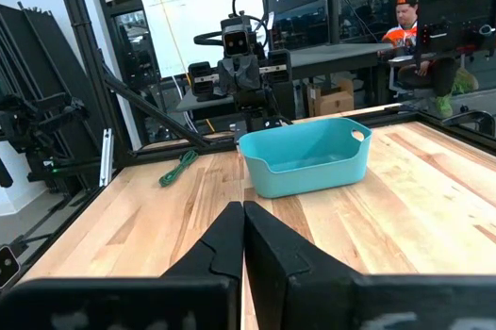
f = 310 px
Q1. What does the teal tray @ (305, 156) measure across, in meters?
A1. around 0.19m

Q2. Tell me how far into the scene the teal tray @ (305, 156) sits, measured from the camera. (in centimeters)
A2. around 60cm

